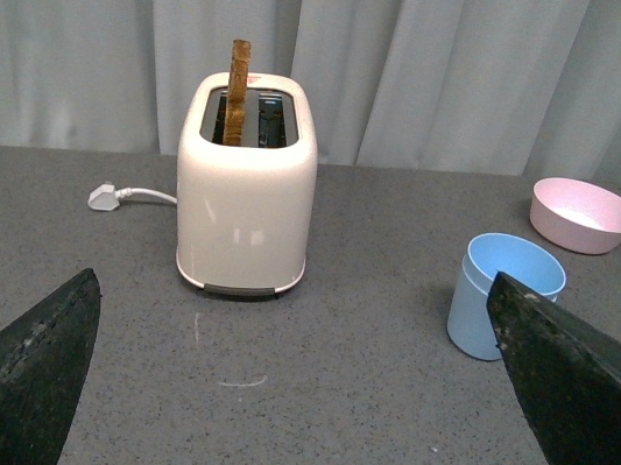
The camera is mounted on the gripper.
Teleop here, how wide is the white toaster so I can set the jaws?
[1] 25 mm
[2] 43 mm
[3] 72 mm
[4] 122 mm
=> 4
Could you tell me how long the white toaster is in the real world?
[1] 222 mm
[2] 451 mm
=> 1
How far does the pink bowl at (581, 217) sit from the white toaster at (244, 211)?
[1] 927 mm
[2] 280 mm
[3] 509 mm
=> 3
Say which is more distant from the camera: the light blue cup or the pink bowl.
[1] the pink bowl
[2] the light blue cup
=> 1
